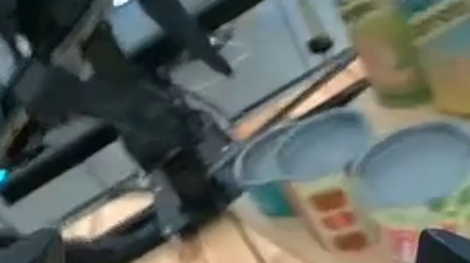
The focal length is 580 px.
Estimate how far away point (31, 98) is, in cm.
29.0
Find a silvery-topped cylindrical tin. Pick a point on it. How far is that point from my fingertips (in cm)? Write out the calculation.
Where the fingertips would meet: pixel (250, 249), depth ≈ 10.9 cm
Silvery-topped cylindrical tin: pixel (328, 139), depth ≈ 33.8 cm
Forward = object depth - fingertip depth = 33.8 - 10.9 = 22.9 cm
Right of the fingertips ≈ 6.8 cm
Down from the fingertips ≈ -2.6 cm
Distance = √(forward² + right² + down²) = √(22.9² + 6.8² + (-2.6)²) = 24.0 cm
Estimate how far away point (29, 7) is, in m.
0.28
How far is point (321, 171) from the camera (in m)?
0.32
